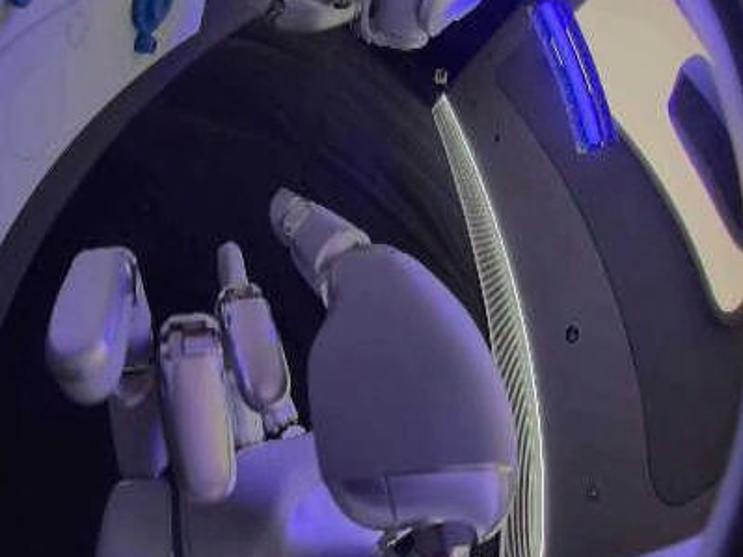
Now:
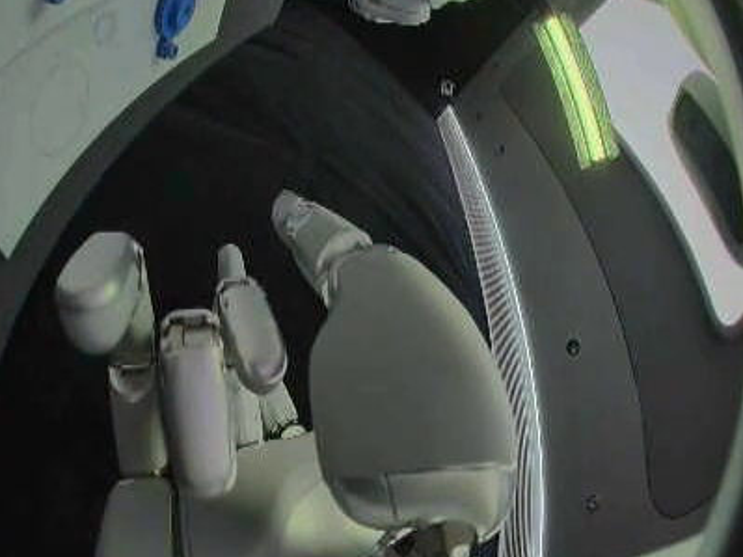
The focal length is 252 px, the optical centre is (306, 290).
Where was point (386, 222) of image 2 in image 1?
[384, 217]
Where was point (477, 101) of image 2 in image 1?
[472, 88]
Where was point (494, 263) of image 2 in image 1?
[492, 254]
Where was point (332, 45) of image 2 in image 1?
[324, 37]
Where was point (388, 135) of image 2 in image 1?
[382, 125]
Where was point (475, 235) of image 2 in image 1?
[471, 224]
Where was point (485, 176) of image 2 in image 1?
[481, 165]
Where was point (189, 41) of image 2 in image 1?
[169, 34]
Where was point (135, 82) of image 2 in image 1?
[113, 79]
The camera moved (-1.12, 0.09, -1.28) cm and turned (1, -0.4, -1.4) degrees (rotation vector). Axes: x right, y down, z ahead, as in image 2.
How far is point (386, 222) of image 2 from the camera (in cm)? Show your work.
Same point in image 1: (384, 217)
Lens distortion: too large to triangulate
Depth ≈ 110.9 cm
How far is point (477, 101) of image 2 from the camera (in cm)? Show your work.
Same point in image 1: (472, 88)
Lens distortion: too large to triangulate
Depth ≈ 201.0 cm
